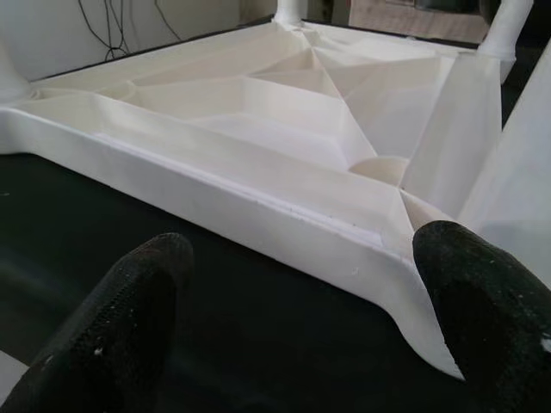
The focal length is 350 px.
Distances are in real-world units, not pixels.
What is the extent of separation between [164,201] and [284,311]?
8.5 cm

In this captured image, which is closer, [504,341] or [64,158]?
[504,341]

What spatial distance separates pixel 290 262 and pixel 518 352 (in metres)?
0.098

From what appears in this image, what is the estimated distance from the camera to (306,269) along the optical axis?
0.491 feet

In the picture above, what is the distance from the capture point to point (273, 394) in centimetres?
11.4

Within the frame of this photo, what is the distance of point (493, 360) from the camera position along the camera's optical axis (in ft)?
0.212

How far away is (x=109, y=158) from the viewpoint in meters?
0.193

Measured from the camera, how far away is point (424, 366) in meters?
0.121

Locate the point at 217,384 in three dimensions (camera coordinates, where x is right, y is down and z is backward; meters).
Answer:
(-0.019, 0.059, -0.114)

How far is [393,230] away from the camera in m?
0.130

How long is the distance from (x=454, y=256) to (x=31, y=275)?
6.91 inches

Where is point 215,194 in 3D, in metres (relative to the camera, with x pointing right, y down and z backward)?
(-0.026, -0.004, -0.157)

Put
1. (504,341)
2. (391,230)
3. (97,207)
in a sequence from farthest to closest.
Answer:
(97,207), (391,230), (504,341)

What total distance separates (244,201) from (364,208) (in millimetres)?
50

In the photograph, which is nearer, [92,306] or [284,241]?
[92,306]

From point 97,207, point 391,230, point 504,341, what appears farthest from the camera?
point 97,207

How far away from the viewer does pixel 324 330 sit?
0.444 feet

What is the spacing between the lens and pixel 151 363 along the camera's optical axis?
72 mm

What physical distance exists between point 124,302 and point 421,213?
0.106m

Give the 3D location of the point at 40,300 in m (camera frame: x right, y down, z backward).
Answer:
(-0.104, 0.043, -0.156)

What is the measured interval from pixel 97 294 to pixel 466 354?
0.076 meters

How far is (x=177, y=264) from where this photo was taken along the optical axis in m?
0.087

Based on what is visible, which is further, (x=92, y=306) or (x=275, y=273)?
(x=275, y=273)
